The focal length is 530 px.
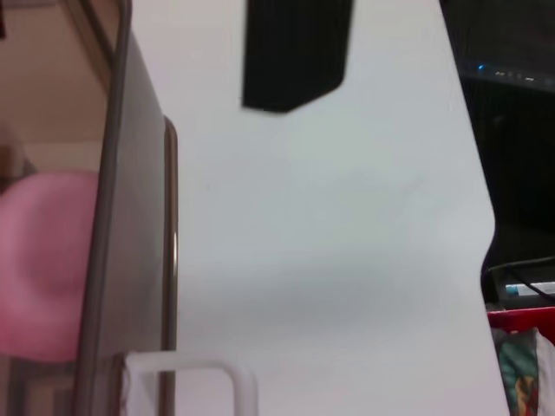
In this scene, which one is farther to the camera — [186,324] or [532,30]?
[532,30]

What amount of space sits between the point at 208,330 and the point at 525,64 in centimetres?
76.0

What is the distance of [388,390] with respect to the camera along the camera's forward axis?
37.9 cm

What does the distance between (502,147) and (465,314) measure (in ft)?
2.082

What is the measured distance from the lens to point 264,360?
0.385 m

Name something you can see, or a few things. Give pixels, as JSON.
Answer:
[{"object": "peach", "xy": [39, 259]}, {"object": "drawer wall", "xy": [130, 217]}]

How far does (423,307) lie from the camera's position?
1.319 feet

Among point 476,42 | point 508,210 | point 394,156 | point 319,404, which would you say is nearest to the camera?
point 319,404

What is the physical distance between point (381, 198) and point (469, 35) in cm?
63.5

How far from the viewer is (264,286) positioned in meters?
0.407

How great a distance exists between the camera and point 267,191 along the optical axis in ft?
1.436

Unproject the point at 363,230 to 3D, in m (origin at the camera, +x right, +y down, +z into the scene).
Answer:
(0.070, 0.013, 0.426)

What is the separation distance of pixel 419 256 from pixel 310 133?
139 mm

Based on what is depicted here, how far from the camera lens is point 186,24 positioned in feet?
1.635

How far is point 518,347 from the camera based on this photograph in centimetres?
71.4

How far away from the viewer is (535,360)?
2.293ft

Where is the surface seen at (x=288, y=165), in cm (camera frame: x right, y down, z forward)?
(1.0, -4.1, 44.8)

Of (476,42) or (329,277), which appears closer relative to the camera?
(329,277)
